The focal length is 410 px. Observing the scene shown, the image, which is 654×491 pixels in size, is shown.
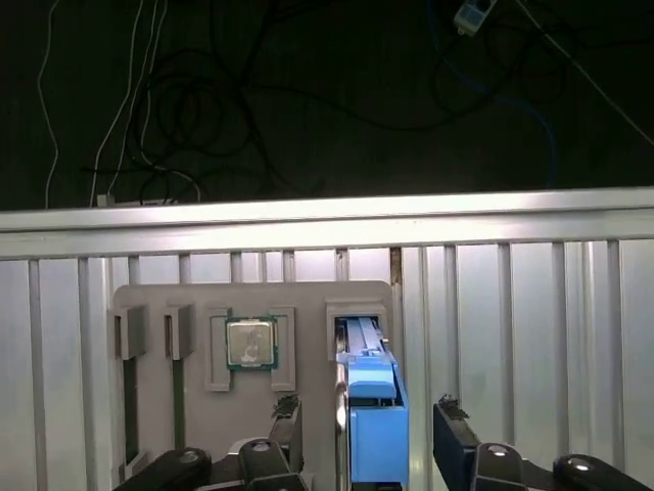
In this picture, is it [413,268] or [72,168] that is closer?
[413,268]

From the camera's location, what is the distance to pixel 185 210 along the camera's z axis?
30.4cm

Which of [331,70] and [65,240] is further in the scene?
[331,70]

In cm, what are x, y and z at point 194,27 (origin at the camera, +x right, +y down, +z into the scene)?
(-37.8, -63.8, 114.4)

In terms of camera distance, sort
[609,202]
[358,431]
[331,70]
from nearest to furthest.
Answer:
1. [358,431]
2. [609,202]
3. [331,70]

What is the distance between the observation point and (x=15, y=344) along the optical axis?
12.19 inches

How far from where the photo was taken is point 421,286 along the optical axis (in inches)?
11.77

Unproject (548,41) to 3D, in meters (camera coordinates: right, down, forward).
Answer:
(0.611, -0.577, 1.103)

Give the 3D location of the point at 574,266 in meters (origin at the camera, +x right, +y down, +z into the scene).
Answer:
(0.182, 0.012, 0.295)

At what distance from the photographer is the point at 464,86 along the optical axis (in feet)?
3.65

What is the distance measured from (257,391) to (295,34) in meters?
1.09

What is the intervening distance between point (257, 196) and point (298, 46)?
1.433 feet

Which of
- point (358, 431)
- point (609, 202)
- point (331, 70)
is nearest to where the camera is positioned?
point (358, 431)

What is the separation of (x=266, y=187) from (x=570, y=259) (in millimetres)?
930

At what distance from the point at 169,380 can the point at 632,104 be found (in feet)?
4.43

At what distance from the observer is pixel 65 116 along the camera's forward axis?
1174mm

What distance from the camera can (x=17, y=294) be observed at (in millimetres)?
309

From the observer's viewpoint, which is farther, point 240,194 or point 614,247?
point 240,194

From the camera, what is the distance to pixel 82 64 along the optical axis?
1.17 meters

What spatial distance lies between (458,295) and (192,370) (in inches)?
7.99

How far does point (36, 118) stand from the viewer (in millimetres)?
1180

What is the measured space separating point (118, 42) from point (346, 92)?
0.69 metres

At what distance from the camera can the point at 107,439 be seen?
1.010 feet
